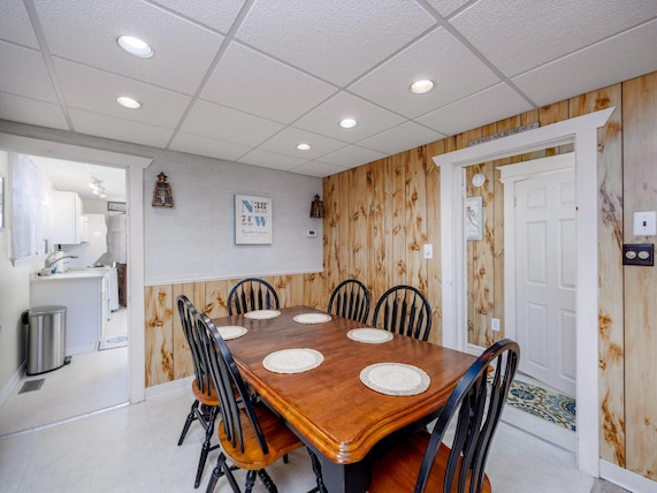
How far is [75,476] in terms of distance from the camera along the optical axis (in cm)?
185

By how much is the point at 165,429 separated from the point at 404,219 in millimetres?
2597

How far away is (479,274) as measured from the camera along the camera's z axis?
340 cm

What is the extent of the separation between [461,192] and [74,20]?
2522mm

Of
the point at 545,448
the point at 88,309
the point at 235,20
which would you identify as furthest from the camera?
the point at 88,309

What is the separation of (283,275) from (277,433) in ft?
7.44

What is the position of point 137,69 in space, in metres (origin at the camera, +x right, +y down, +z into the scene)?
(-0.94, -0.87, 1.55)

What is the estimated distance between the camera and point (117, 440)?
2190 millimetres

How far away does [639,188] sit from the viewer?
1.56 m

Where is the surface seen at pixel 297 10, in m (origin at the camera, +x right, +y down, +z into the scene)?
(-0.11, -0.88, 1.15)

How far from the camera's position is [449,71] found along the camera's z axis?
5.03 ft

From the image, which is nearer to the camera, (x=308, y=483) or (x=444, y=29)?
(x=444, y=29)

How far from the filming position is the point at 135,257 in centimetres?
274

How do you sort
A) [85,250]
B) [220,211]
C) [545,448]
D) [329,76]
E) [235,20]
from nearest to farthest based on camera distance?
1. [235,20]
2. [329,76]
3. [545,448]
4. [220,211]
5. [85,250]

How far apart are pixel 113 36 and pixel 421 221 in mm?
2352

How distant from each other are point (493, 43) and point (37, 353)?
4.61m

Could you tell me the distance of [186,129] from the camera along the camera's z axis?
238 cm

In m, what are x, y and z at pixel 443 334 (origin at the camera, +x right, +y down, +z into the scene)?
(1.00, 0.76, 2.58)

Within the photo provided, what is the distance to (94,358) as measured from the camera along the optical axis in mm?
3707

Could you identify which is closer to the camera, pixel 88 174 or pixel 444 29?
pixel 444 29

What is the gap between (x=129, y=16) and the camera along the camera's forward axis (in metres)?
1.19

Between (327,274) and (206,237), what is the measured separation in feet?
5.01

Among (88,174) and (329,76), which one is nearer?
(329,76)
